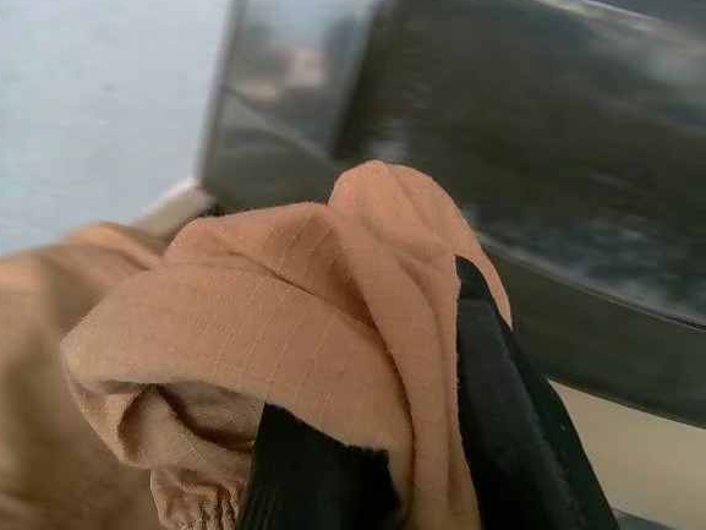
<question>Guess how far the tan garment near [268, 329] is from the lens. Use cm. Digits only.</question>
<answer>5.7</answer>
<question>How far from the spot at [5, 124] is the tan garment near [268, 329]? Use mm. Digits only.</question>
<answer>495</answer>
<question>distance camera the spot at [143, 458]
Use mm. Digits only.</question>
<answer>79</answer>
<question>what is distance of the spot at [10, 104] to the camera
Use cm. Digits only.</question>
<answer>42.4</answer>
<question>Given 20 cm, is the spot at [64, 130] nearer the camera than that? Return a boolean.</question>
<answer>false</answer>
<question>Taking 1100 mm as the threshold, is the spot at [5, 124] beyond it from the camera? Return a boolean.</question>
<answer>false</answer>
